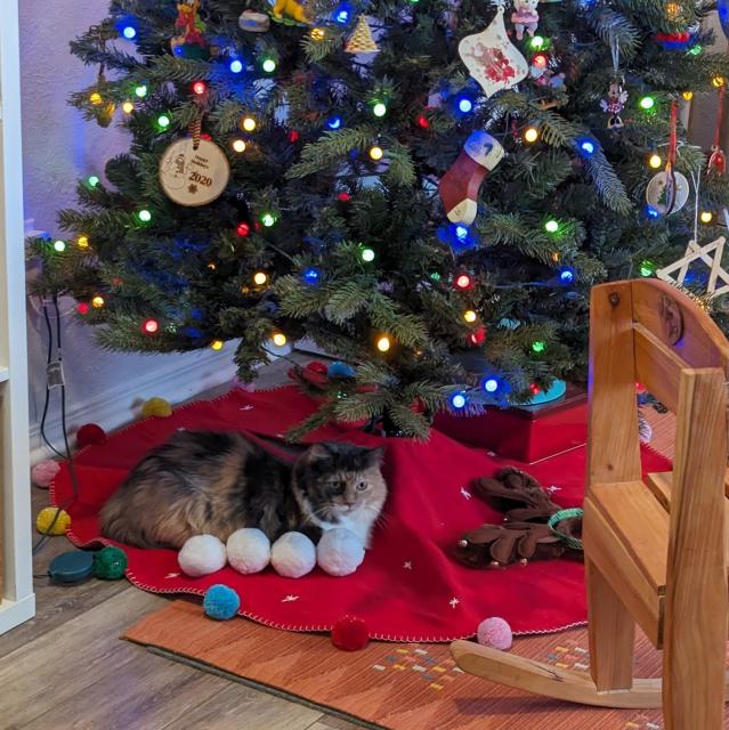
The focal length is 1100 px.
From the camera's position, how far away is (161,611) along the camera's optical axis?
79.4 inches

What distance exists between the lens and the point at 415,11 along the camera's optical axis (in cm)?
212

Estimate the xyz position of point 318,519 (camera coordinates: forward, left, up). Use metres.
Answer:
(2.18, 0.09, -0.30)

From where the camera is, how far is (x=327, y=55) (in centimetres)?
215

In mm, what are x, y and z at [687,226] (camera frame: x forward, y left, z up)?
(2447, -715, 307)

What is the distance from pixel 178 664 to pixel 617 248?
4.09ft

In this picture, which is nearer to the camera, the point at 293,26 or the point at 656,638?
the point at 656,638

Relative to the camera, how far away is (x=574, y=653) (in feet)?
6.31

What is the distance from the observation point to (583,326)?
7.77 ft

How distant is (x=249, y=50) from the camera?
7.20 feet

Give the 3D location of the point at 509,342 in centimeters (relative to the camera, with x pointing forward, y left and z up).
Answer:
(222, -29, 4)

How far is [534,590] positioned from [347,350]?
1.92 feet

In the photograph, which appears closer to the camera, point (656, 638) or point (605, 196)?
point (656, 638)

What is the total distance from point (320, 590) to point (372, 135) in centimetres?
86

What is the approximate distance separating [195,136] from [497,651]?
1.16 metres

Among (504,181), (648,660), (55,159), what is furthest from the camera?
(55,159)

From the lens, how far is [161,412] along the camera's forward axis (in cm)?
290

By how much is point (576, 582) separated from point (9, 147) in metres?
1.29

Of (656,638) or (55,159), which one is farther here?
(55,159)

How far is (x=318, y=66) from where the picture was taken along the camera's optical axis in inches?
84.9

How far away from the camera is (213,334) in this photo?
7.70 feet

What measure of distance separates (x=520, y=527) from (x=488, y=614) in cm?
29

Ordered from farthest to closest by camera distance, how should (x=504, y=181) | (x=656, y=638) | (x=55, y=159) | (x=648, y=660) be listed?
(x=55, y=159) > (x=504, y=181) > (x=648, y=660) > (x=656, y=638)
